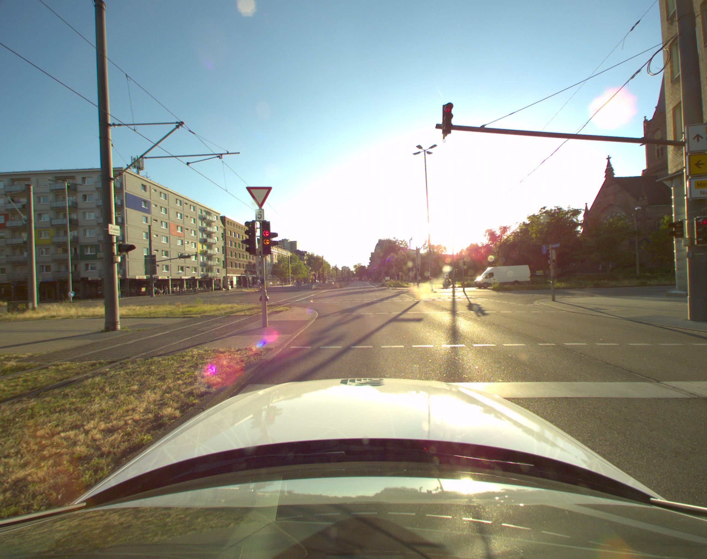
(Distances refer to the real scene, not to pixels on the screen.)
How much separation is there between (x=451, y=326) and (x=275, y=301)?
52.1 feet

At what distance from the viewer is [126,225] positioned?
143 ft

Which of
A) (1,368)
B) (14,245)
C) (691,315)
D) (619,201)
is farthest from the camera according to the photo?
(619,201)

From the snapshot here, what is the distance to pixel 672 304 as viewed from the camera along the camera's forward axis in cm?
1127

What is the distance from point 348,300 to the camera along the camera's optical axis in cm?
1955

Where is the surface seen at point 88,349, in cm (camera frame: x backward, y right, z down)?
(-666, -680, 177)

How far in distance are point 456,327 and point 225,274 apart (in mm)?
77929

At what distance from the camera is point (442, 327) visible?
8158mm

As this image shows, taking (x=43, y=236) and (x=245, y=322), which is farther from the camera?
(x=43, y=236)

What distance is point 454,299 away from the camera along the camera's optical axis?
18.3 m

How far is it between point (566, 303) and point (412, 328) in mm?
11653

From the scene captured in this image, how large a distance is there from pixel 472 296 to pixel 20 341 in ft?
73.3

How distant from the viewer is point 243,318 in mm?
11427

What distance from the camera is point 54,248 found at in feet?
142

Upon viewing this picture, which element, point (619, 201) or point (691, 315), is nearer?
point (691, 315)

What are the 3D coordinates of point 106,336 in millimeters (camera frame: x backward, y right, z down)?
(-8102, -7726, 1762)

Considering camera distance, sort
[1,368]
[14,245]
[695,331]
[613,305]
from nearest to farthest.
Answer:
[1,368] < [695,331] < [613,305] < [14,245]

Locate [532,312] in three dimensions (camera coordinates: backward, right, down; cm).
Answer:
(-1135, 747, 148)

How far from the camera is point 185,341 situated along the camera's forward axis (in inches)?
278

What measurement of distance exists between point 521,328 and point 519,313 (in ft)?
13.1

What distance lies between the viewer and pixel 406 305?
48.4 ft

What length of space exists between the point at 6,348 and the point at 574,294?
29.7 m

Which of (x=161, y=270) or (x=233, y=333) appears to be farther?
(x=161, y=270)
